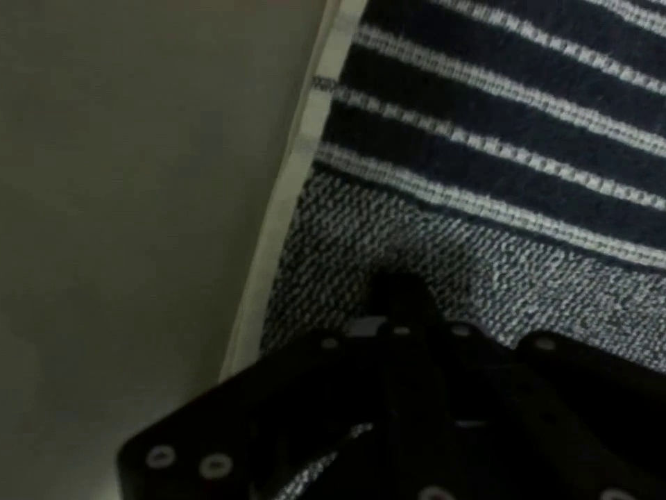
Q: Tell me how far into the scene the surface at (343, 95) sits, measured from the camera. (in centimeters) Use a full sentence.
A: In this image, the depth of the surface at (343, 95) is roughly 16 cm.
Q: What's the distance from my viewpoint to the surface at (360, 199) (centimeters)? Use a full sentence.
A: Looking through the camera, the surface at (360, 199) is about 16 cm away.
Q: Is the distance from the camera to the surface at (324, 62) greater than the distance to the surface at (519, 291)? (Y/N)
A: N
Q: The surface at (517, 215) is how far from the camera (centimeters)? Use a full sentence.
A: The depth of the surface at (517, 215) is 17 cm.
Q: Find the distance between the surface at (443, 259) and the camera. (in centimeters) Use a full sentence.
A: In camera coordinates, the surface at (443, 259) has a depth of 17 cm.
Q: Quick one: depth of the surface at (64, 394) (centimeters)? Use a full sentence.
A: The distance between the lens and the surface at (64, 394) is 15 cm.
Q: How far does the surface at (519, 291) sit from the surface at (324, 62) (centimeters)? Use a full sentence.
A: distance from the surface at (324, 62) to the surface at (519, 291) is roughly 10 cm
